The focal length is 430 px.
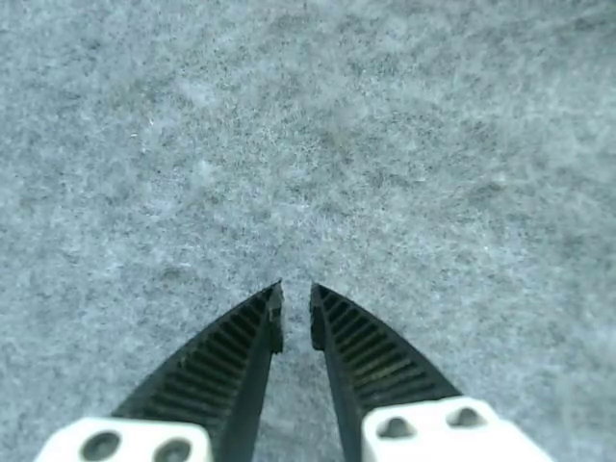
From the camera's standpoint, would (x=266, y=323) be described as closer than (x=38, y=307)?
Yes

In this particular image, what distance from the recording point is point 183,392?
0.277ft

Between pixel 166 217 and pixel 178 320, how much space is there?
33 mm

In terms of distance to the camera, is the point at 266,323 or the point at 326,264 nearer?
the point at 266,323

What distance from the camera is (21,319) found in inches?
5.62

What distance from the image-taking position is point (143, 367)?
0.136m

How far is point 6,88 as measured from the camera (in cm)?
15.0

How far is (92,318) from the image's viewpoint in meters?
0.140

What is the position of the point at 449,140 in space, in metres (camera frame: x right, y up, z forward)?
(0.043, 0.028, 0.133)

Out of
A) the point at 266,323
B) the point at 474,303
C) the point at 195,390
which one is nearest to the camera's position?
the point at 195,390

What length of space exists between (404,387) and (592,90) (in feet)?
0.343

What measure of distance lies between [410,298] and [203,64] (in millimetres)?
100

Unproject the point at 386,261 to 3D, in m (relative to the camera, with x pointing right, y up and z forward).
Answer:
(0.024, -0.009, 0.132)

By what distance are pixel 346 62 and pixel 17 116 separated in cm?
11.3

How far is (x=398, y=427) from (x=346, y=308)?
0.045 metres

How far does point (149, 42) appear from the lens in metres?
0.145

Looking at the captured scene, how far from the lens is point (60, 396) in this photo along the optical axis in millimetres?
139

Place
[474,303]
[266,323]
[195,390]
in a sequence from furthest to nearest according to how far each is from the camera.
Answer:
1. [474,303]
2. [266,323]
3. [195,390]

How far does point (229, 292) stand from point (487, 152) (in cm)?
9.0

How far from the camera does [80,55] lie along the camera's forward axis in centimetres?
14.8

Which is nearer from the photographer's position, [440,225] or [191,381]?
[191,381]

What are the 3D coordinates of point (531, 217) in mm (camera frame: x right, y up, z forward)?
(66, 4, 129)

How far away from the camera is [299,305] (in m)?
0.134
